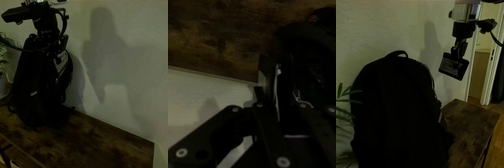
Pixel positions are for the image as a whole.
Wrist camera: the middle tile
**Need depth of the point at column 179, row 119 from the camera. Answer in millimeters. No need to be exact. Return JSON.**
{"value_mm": 413}

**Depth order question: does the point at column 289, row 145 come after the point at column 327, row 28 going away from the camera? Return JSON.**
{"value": false}

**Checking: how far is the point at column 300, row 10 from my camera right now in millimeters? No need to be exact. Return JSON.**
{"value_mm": 478}

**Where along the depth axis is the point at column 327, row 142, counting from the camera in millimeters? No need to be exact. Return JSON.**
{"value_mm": 85}

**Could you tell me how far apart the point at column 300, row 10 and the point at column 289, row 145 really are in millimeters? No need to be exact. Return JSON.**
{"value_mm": 470}

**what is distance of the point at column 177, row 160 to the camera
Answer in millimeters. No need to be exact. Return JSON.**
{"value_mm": 75}

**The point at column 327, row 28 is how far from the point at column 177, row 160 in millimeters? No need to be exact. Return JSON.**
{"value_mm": 394}

